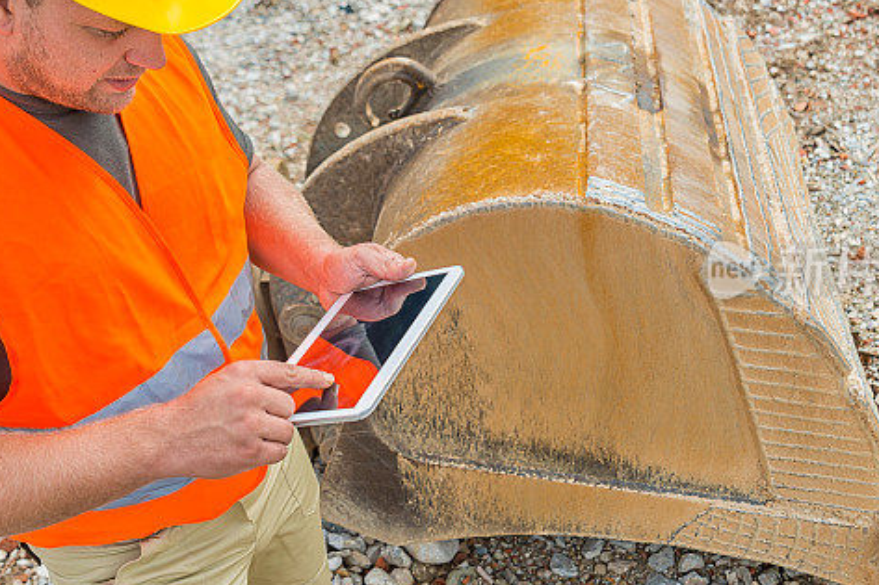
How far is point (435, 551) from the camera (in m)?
3.24
